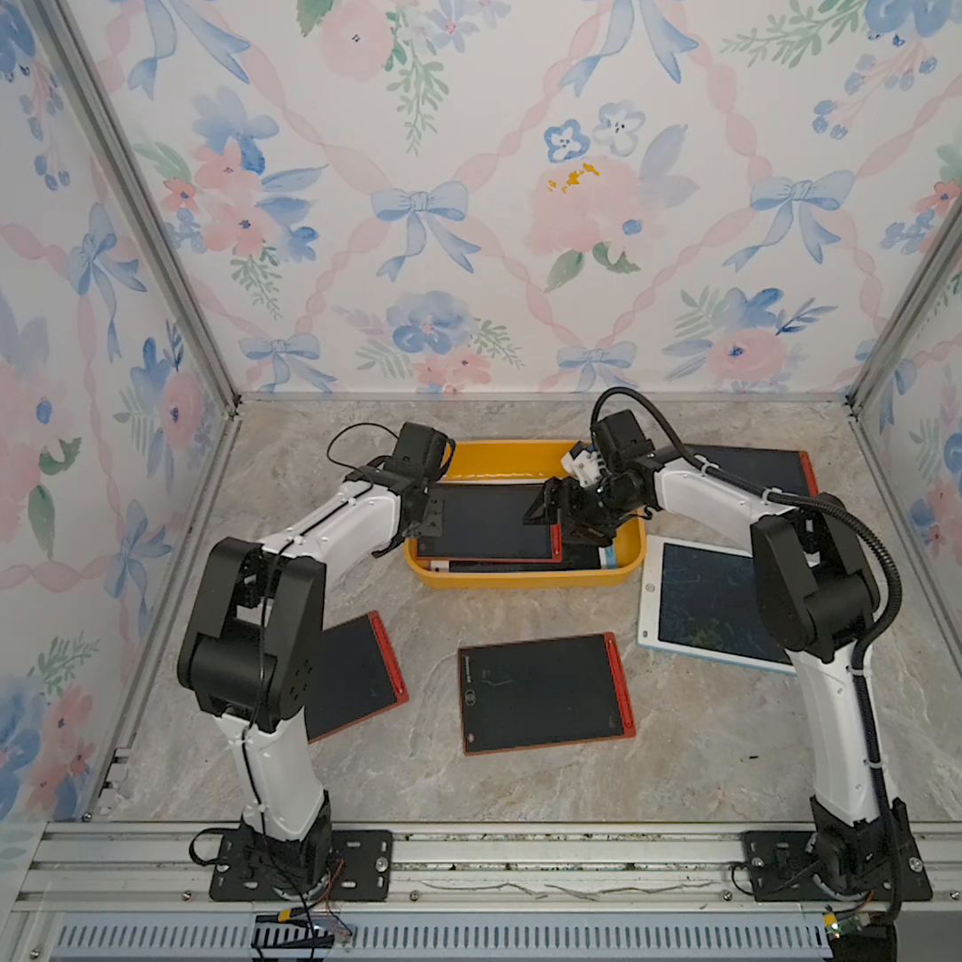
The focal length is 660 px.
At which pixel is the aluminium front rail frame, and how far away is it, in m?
(458, 895), 0.744 m
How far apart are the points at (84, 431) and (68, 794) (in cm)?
45.8
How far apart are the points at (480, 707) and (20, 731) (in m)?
0.52
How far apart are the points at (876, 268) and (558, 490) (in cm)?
64.0
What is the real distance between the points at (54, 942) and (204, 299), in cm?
87.9
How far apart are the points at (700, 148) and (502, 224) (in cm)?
29.9
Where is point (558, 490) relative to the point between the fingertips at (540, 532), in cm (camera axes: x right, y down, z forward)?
2.2, -6.7, -6.1
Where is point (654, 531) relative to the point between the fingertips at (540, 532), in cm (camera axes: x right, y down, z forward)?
18.3, 0.3, 4.2
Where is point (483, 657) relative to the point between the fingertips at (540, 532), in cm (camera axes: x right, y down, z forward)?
-8.5, 16.6, -8.3
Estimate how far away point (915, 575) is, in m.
1.01
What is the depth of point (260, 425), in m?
1.20
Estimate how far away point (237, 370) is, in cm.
121.7
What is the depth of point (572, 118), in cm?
88.9
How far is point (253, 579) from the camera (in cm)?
54.7
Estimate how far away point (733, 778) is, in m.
0.82
